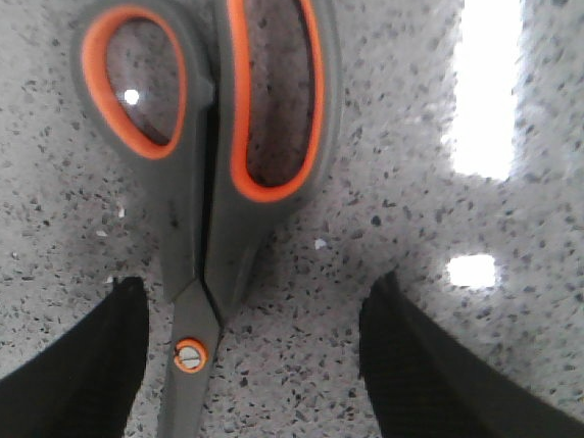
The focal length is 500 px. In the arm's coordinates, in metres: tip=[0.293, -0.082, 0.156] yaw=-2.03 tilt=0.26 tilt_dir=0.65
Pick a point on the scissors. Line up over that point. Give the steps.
Scissors: at (214, 213)
Going straight down, the gripper lands at: (284, 252)
Offset right in the picture: about -0.020 m
Offset up in the picture: about 0.013 m
Picture right, in the arm's axes = (cos(yaw), sin(yaw)) = (cos(-2.03), sin(-2.03)) = (-0.443, -0.896)
Picture up, in the arm's axes = (-sin(yaw), cos(yaw)) = (0.896, -0.443)
Move = offset right * picture right + offset up * picture up = -0.020 * (-0.443, -0.896) + 0.013 * (0.896, -0.443) = (0.021, 0.012) m
Goal = tip + move = (0.293, -0.082) + (0.021, 0.012) = (0.314, -0.070) m
Length of the move = sqrt(0.021^2 + 0.012^2) = 0.024 m
Lined up before moving (within 0.02 m)? 0.024 >= 0.02, so no
